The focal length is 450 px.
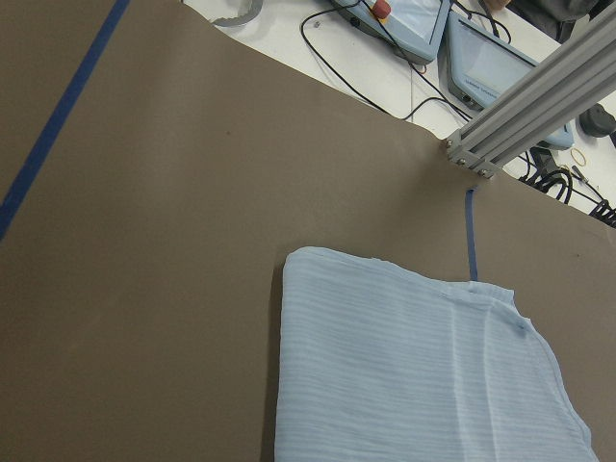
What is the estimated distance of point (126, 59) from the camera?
1.217ft

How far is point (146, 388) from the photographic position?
274 mm

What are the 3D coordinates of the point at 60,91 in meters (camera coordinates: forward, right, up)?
(0.331, -0.184, 0.105)

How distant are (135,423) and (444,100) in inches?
27.31

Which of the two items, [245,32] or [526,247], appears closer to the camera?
[526,247]

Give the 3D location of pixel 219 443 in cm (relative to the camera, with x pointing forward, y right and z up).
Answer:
(28.0, -5.5, -13.1)

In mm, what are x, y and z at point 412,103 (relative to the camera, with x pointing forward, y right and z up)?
(721, 167, 210)

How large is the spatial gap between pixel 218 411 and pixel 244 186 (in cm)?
17.5

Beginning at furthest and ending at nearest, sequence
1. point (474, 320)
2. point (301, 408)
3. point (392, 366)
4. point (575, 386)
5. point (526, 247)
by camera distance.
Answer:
point (526, 247), point (575, 386), point (474, 320), point (392, 366), point (301, 408)

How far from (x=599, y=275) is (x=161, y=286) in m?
0.540

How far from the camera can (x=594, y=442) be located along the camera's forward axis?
1.428 ft

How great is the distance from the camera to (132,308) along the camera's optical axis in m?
0.290

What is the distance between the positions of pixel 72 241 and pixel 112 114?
0.361ft

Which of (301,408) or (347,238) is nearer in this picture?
(301,408)

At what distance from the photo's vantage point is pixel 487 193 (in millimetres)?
528

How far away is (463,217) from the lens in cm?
48.9

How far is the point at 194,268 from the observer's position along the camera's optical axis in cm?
32.2

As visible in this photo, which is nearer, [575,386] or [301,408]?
[301,408]

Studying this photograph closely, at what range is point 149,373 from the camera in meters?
0.278

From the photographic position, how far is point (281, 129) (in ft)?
1.372

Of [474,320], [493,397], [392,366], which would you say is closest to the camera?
[392,366]

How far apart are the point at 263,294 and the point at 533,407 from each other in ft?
0.924

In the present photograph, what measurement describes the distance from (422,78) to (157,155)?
56.0 centimetres
